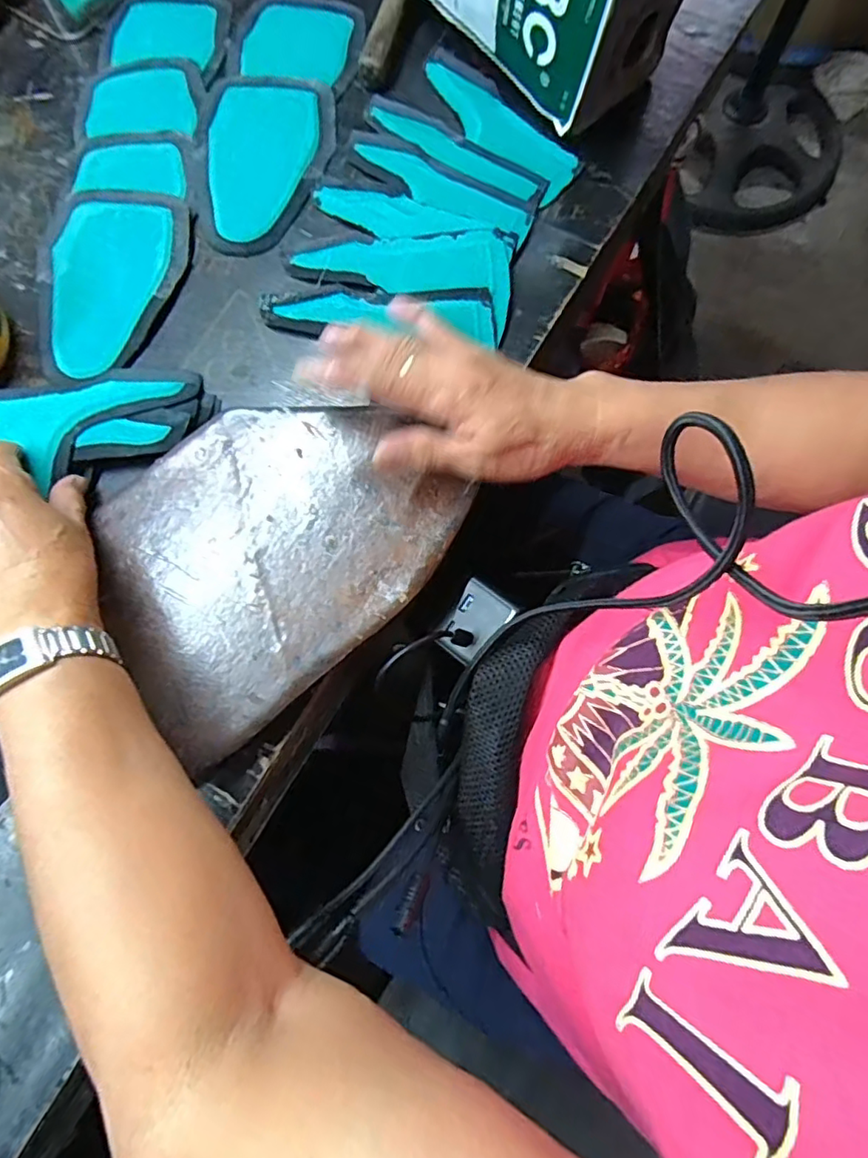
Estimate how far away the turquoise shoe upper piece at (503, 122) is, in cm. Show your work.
Edges: (425, 63), (566, 188)
Actual size ~ 14.8 cm
Apparent size = sqrt((566 - 425)**2 + (188 - 63)**2) = 188 px
Focal length ~ 580 px
Depth = focal length * actual size / apparent size = 580 * 14.8 / 188 = 45.7 cm
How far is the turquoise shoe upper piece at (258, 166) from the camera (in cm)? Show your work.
Edges: (251, 79), (251, 255)
Actual size ~ 13.5 cm
Apparent size = 255 - 79 = 176 px
Depth = focal length * actual size / apparent size = 580 * 13.5 / 176 = 44.5 cm
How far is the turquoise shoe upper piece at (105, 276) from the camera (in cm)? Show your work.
Edges: (91, 194), (91, 379)
Actual size ~ 13.4 cm
Apparent size = 379 - 194 = 185 px
Depth = focal length * actual size / apparent size = 580 * 13.4 / 185 = 42.0 cm
